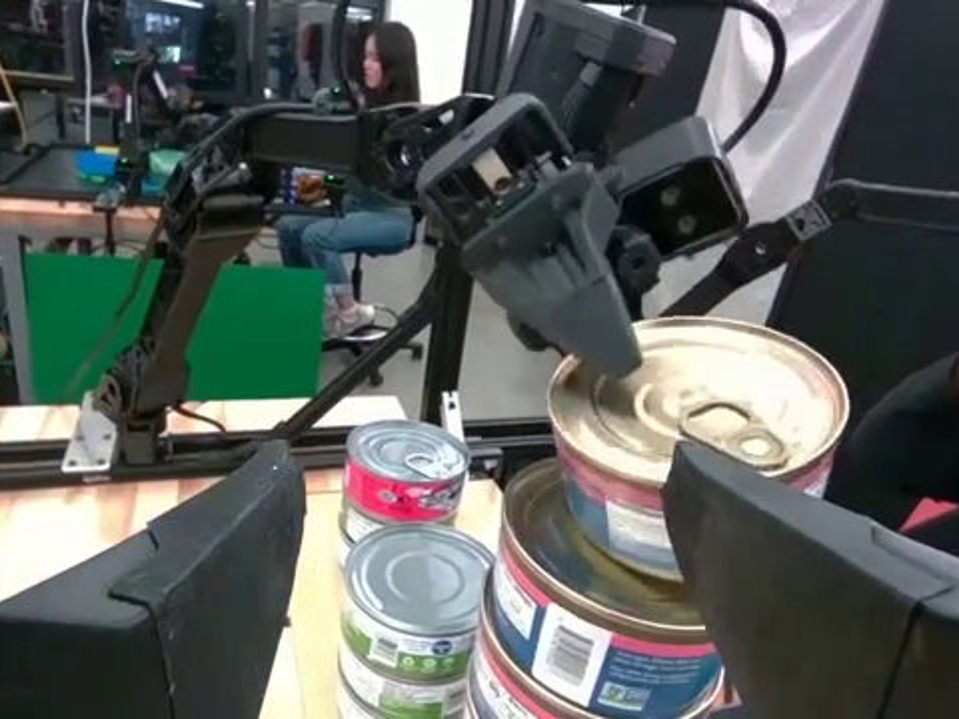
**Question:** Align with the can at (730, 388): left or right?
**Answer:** right

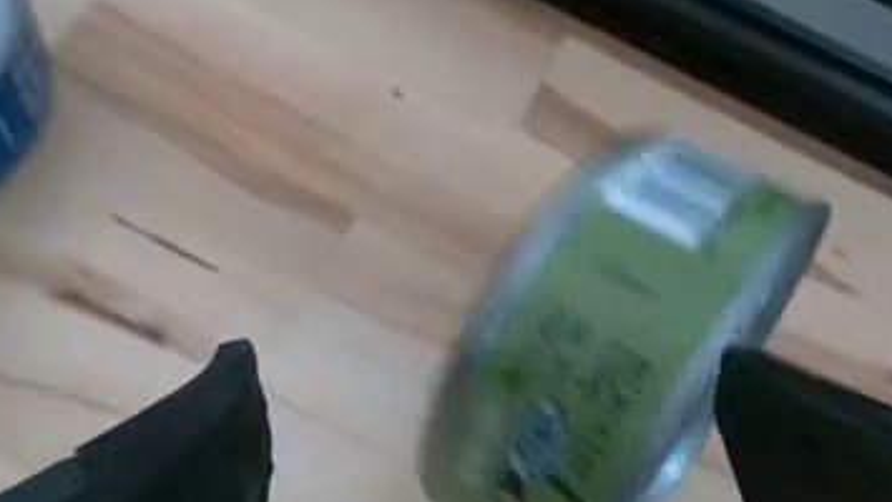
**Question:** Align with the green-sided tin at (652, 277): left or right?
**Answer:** right

